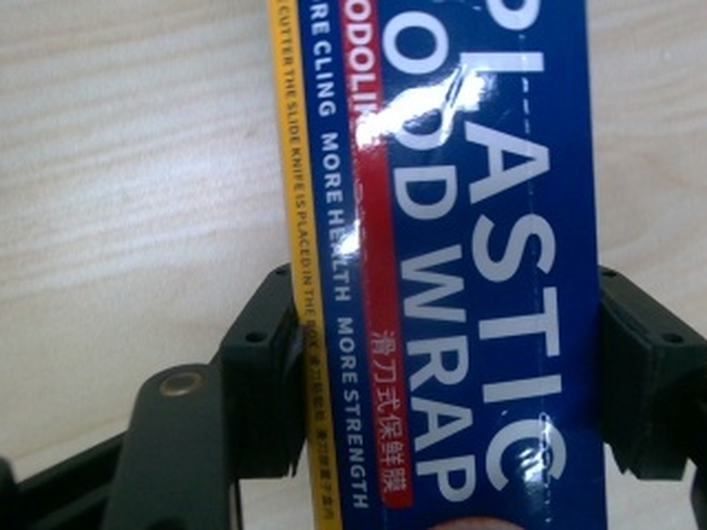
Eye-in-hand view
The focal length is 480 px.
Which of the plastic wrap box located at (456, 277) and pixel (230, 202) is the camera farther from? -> pixel (230, 202)
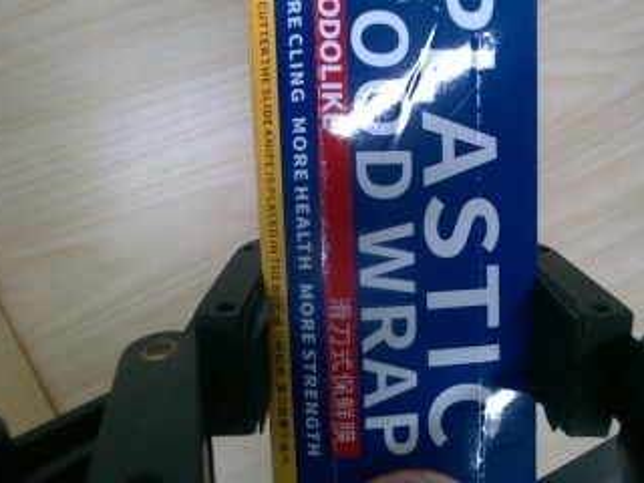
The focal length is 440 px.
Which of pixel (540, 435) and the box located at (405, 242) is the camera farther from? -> pixel (540, 435)
